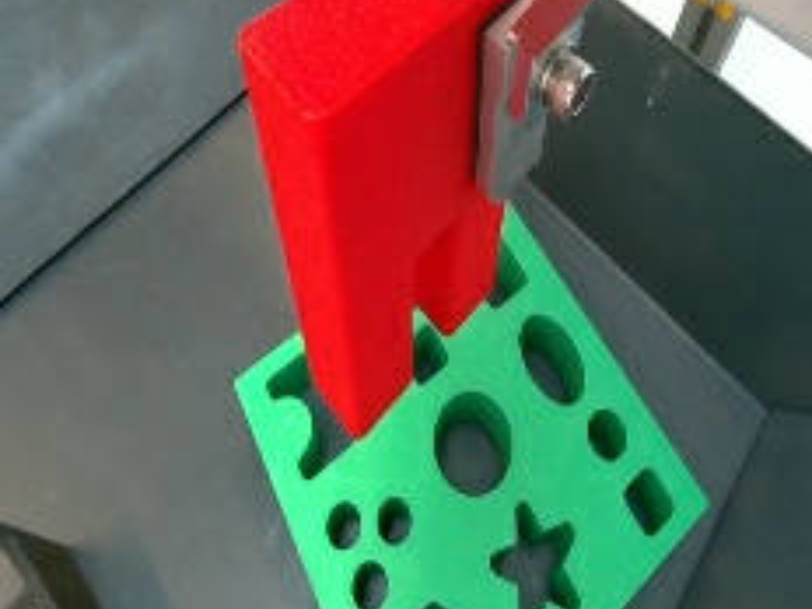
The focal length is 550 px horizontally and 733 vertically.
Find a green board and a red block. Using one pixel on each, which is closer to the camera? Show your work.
Green board: pixel (582, 488), depth ~ 35.3 cm
Red block: pixel (365, 82), depth ~ 10.2 cm
Comparison: 10.2 < 35.3
Closer to the camera: red block
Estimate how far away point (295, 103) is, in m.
0.100
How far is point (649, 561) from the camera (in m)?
0.337
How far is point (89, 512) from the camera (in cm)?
38.6
